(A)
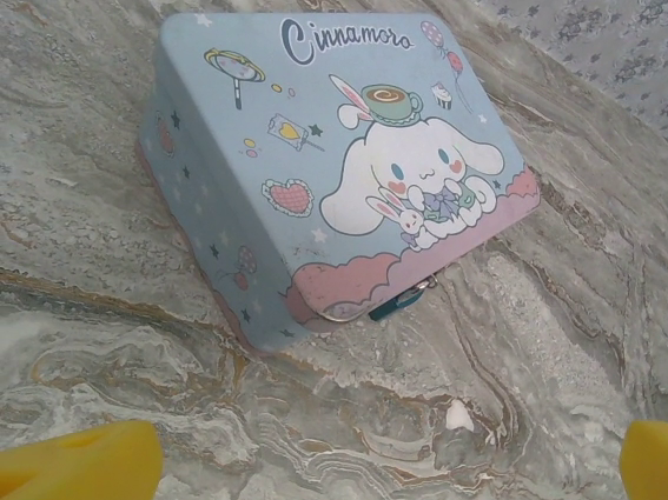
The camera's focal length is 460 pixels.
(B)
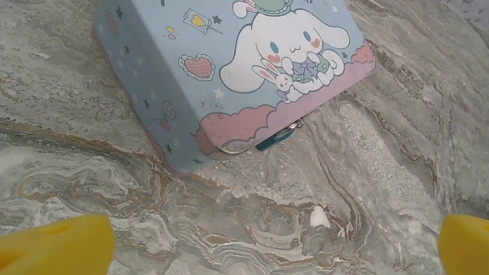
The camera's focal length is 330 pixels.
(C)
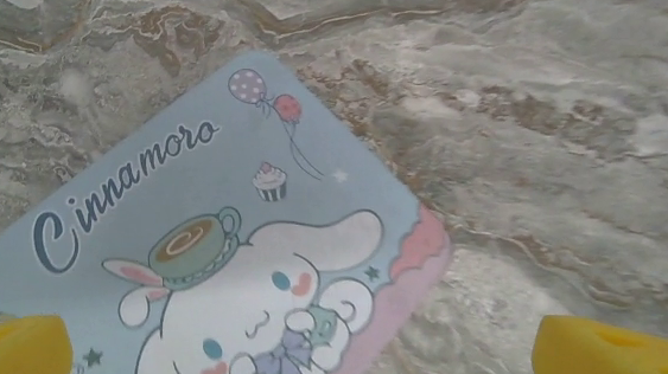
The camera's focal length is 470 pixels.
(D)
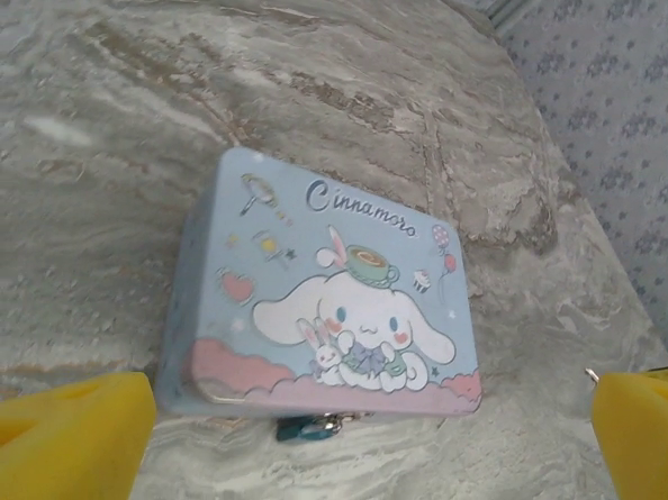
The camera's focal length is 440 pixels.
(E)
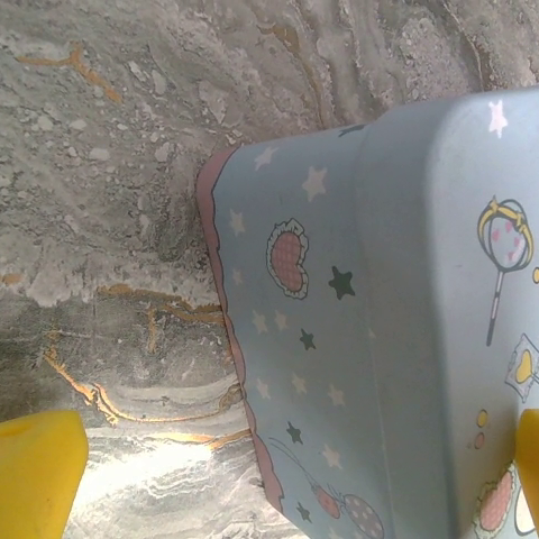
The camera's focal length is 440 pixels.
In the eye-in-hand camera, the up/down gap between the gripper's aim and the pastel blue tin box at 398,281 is 3.9 cm up.
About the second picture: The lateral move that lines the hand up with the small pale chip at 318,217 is 3.7 cm to the right.
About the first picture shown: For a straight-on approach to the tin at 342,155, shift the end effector 1.9 cm to the left and 3.4 cm up.
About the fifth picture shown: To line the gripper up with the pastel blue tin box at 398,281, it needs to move 1.6 cm to the right.
